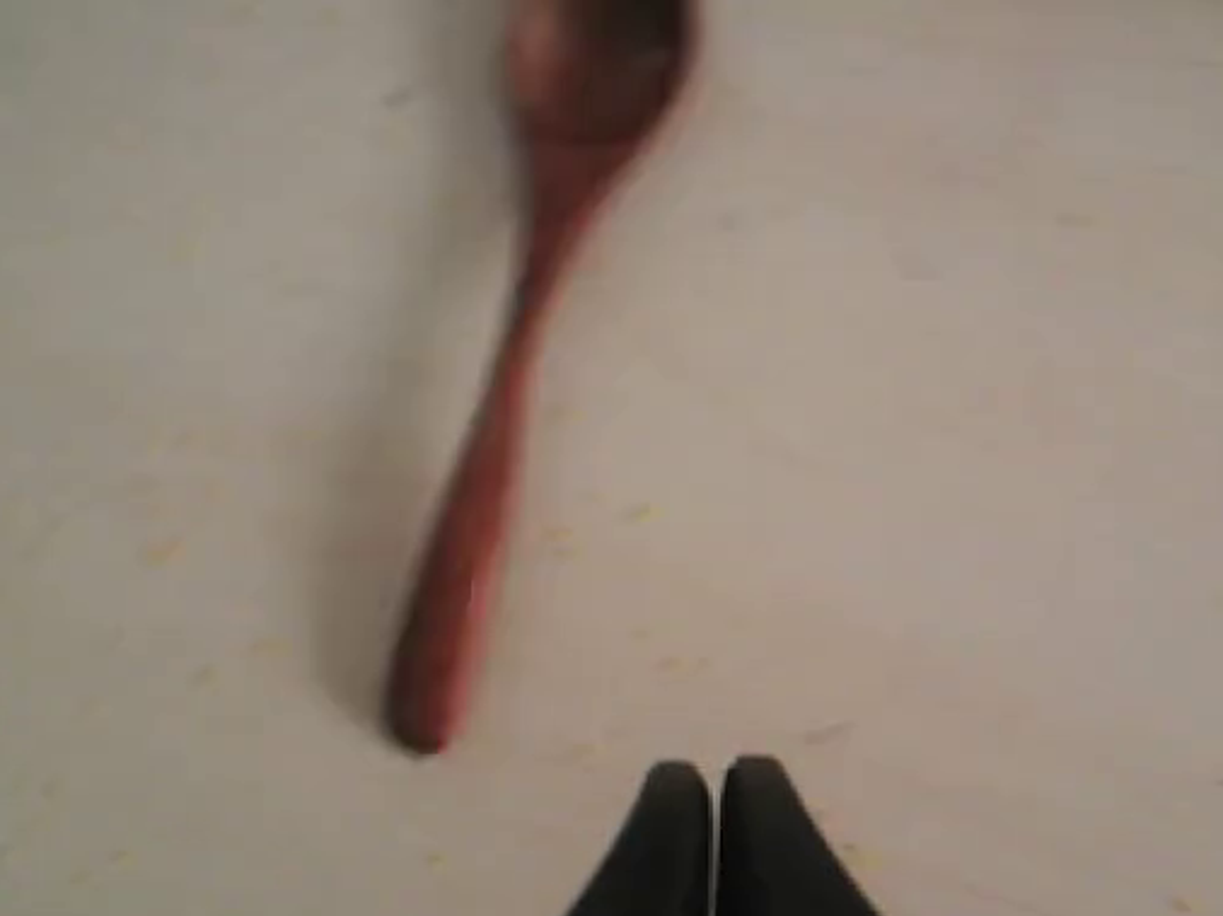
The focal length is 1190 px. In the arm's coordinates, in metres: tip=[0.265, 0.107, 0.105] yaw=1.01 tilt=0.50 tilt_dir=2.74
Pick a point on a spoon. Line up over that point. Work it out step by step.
Spoon: pixel (595, 66)
Going straight down, the gripper lands at: (757, 774)
Error right in the picture ≈ -0.036 m
Error up in the picture ≈ 0.147 m
Picture right, in the arm's axes = (cos(yaw), sin(yaw)) = (cos(1.01), sin(1.01)) = (0.532, 0.847)
Picture up, in the arm's axes = (-sin(yaw), cos(yaw)) = (-0.847, 0.532)
Move = error right * picture right + error up * picture up = -0.036 * (0.532, 0.847) + 0.147 * (-0.847, 0.532) = (-0.144, 0.048) m
Goal = tip + move = (0.265, 0.107) + (-0.144, 0.048) = (0.121, 0.155) m
Distance to move = sqrt((-0.144)^2 + 0.048^2) = 0.152 m
Lined up before moving (within 0.02 m)? 0.152 >= 0.02, so no
